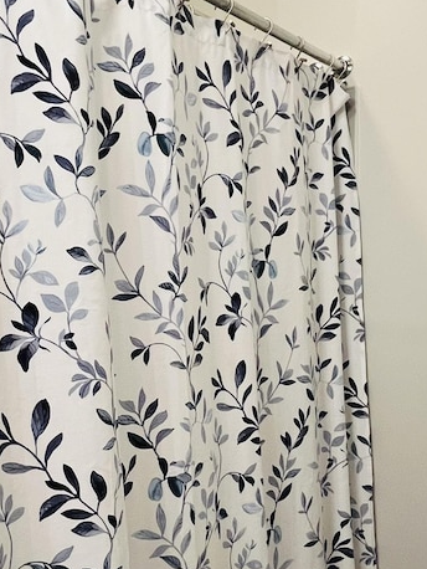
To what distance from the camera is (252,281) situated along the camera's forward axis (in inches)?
57.4

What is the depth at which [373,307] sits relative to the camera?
184 cm

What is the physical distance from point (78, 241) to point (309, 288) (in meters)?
0.82

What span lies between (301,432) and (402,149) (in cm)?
79

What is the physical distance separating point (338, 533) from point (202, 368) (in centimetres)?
69

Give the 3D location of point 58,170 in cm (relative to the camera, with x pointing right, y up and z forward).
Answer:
(-24, 17, 99)

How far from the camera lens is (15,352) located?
956mm

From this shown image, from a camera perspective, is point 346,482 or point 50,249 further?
point 346,482

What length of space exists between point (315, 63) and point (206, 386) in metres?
1.02

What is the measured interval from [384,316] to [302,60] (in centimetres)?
70

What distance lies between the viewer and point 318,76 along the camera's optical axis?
177cm

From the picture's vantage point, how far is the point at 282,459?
1.53m

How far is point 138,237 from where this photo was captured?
118cm

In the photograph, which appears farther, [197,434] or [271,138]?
[271,138]

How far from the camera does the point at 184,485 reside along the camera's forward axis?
1.16 m

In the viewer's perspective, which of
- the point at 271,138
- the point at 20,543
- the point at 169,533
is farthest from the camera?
the point at 271,138

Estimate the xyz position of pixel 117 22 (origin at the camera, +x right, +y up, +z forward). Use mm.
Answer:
(-174, 464, 1187)

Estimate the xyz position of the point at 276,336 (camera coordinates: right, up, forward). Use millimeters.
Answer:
(145, -124, 1540)

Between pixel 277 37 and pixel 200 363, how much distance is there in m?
0.83

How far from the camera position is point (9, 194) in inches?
38.3

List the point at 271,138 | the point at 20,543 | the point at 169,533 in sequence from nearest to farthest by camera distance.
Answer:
the point at 20,543 → the point at 169,533 → the point at 271,138

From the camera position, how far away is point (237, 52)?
1.49 m

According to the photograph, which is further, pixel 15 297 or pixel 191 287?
pixel 191 287
